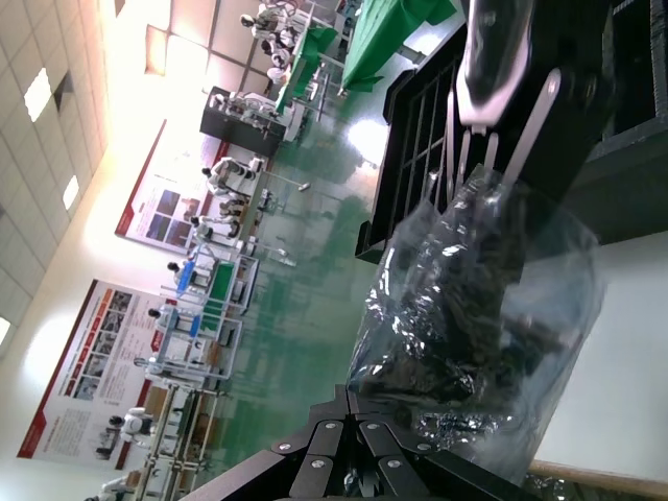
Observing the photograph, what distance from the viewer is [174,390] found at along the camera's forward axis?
5788mm

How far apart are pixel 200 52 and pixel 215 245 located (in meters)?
3.44

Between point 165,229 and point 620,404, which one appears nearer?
point 620,404

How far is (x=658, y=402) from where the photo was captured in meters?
0.35

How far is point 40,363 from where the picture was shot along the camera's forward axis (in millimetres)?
6086

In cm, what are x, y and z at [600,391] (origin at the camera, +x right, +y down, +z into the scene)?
(26.1, 13.9, 39.3)

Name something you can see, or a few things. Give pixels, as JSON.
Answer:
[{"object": "thin dark circuit board", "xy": [459, 334]}]

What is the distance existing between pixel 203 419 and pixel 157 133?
16.107 feet

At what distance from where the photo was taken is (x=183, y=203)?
7120mm

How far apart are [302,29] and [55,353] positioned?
5981 millimetres

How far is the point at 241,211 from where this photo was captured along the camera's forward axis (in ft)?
15.94

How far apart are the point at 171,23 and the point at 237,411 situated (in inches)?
242.80

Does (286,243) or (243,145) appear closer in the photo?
(286,243)

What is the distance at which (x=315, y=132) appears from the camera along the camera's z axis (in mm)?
5863

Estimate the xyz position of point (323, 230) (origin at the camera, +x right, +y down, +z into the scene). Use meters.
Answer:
(-0.081, -0.184, 4.104)

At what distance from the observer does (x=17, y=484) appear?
18.592ft

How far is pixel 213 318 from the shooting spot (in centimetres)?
619.3

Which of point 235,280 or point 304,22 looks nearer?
point 304,22
